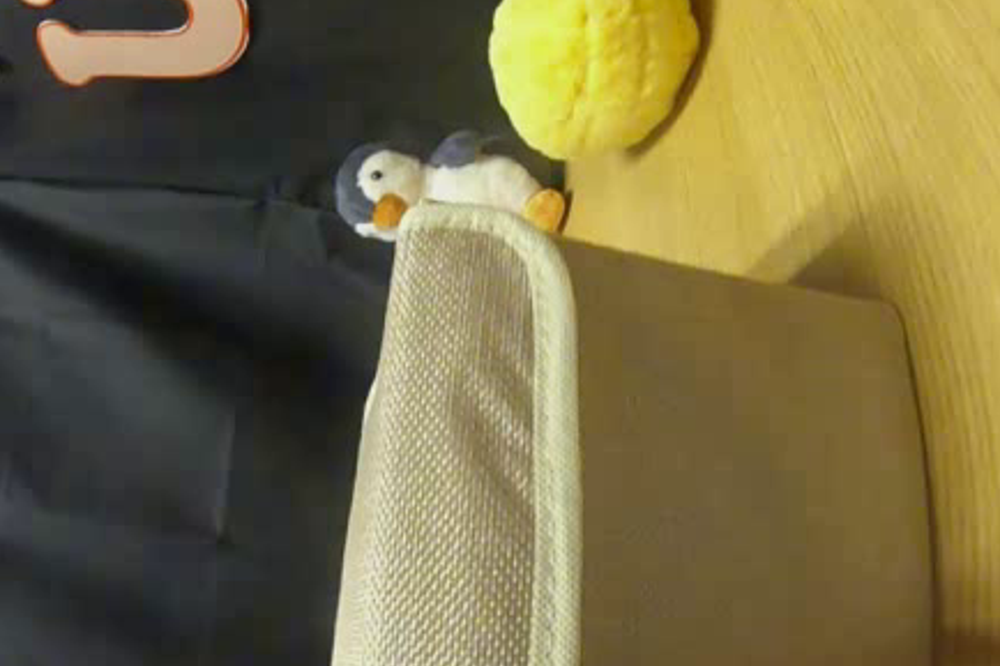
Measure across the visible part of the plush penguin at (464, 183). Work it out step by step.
Real size ≈ 18.3 cm
Edges: (335, 191), (537, 180)
Size in the image = √((537 - 335)² + (191 - 180)²) = 202 px
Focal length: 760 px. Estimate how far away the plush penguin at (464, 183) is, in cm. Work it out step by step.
Distance = focal length · real size / size in the image = 760 · 18.3 / 202 = 68.9 cm
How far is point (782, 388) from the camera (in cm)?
19.7
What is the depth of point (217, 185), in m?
1.149
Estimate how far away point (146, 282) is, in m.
1.155
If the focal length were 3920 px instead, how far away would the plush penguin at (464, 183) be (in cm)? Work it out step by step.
Distance = focal length · real size / size in the image = 3920 · 18.3 / 202 = 355.1 cm
